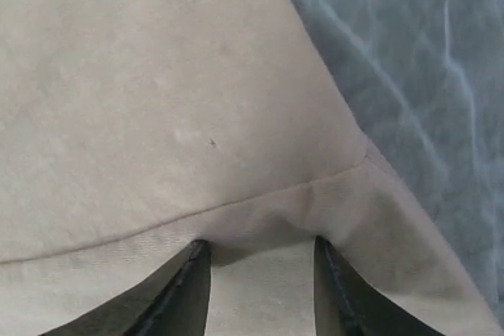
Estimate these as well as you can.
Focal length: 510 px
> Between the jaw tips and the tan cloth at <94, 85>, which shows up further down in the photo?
The jaw tips are further down in the photo.
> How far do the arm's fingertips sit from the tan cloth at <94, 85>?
Measured at the fingertips, my distance to the tan cloth at <94, 85> is 6.5 cm.
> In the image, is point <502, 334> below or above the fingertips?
In the image, point <502, 334> is below the fingertips.
